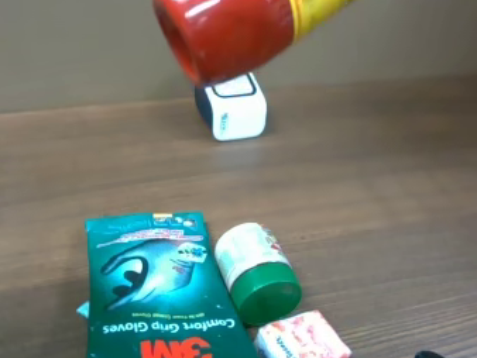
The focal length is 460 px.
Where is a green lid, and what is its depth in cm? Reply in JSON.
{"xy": [266, 292], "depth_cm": 42.1}
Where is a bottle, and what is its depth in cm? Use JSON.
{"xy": [237, 6], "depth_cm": 20.6}
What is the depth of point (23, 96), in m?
0.73
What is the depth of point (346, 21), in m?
0.81
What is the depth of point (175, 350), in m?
0.37
